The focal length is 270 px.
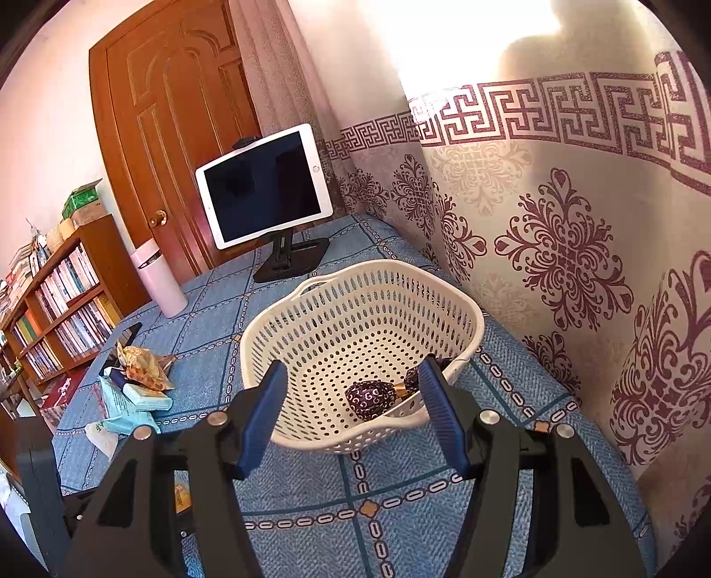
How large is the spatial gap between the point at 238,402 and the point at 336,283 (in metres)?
0.189

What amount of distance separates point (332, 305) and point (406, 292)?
7.3 cm

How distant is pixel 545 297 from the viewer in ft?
0.712

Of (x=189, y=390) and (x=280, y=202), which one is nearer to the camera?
(x=189, y=390)

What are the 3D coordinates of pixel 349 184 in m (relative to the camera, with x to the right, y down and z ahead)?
(-0.009, -0.258, 0.608)

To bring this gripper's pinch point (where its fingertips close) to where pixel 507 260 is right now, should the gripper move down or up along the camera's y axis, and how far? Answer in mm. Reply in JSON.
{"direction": "up", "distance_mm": 68}

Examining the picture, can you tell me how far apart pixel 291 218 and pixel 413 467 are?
0.408 metres

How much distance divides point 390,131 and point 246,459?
1.501 ft

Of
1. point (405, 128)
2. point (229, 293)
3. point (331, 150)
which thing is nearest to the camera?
point (405, 128)

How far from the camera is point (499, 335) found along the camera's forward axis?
218 millimetres

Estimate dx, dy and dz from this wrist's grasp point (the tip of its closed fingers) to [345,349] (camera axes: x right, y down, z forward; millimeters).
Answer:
(-9, 19, 141)

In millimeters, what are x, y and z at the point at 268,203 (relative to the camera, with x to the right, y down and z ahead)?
(-147, -156, 438)

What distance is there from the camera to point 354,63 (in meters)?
0.324

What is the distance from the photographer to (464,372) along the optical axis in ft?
0.672

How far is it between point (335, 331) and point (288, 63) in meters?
0.656

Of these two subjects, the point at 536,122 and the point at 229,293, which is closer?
the point at 536,122

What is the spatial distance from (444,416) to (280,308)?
19.3 cm

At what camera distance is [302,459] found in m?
0.184

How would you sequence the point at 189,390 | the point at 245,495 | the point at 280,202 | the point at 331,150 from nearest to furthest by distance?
the point at 245,495, the point at 189,390, the point at 280,202, the point at 331,150

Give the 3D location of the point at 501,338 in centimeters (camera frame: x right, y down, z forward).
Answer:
(13.1, 3.9, 21.4)

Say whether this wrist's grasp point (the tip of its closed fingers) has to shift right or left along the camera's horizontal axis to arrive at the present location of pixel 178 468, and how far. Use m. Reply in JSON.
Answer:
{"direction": "left", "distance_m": 0.054}

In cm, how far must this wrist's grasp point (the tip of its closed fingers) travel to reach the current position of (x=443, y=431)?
5.9

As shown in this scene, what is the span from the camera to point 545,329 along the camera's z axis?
0.233 metres

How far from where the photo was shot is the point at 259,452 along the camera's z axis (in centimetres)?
7.2

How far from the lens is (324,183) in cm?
41.9

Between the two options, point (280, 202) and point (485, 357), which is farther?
point (280, 202)

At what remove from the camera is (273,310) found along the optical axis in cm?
24.1
